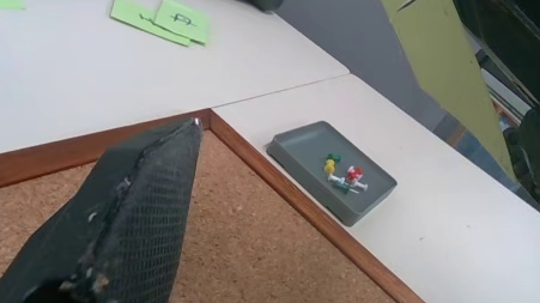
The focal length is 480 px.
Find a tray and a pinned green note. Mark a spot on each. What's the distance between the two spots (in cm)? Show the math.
Tray: at (299, 149), depth ≈ 39.0 cm
Pinned green note: at (186, 22), depth ≈ 51.2 cm
Gap across the image ≈ 17.8 cm
Depth gap = 51.2 − 39.0 = 12.2 cm
Straight-line distance = √(gap across the image² + depth gap²) = √(17.8² + 12.2²) = 21.6 cm
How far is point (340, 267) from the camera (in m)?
0.277
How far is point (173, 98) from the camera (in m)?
0.367
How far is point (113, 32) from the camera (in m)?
0.409
